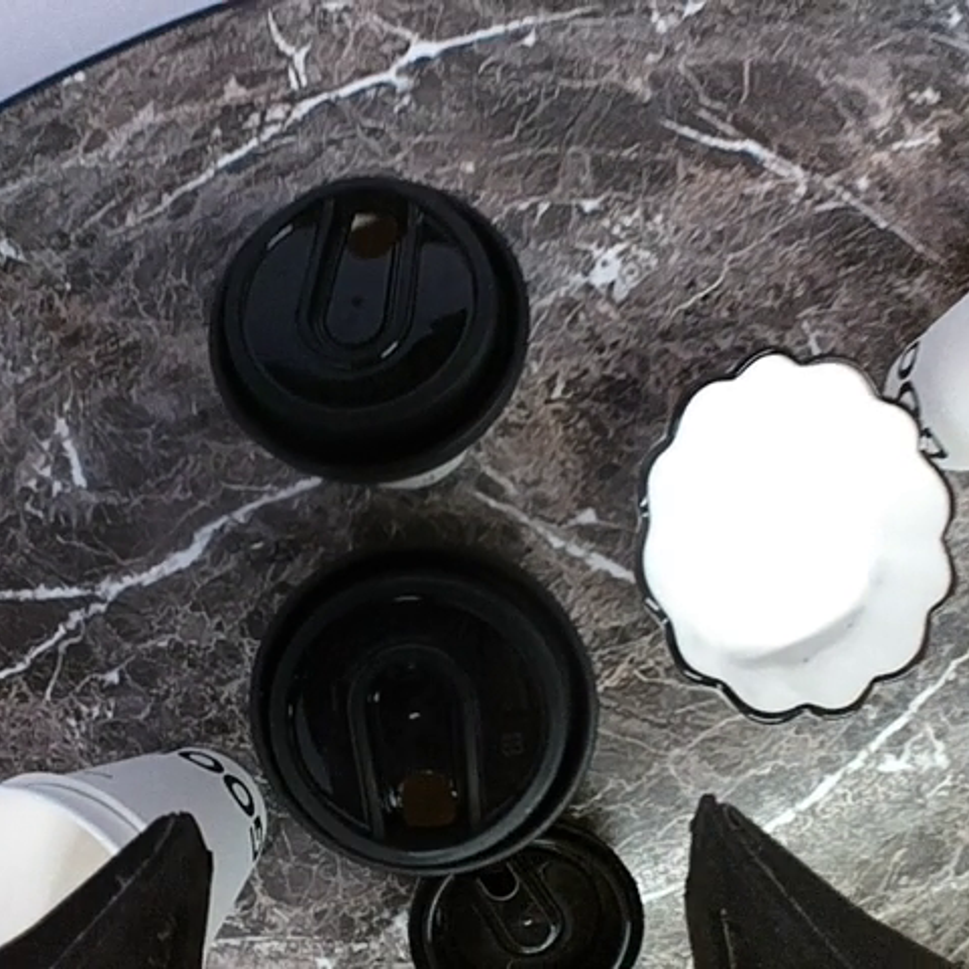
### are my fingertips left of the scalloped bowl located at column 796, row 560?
Yep

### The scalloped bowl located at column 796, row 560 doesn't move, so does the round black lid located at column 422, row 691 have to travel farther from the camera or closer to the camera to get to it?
Farther

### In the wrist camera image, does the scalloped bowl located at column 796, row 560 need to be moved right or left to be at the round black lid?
Left

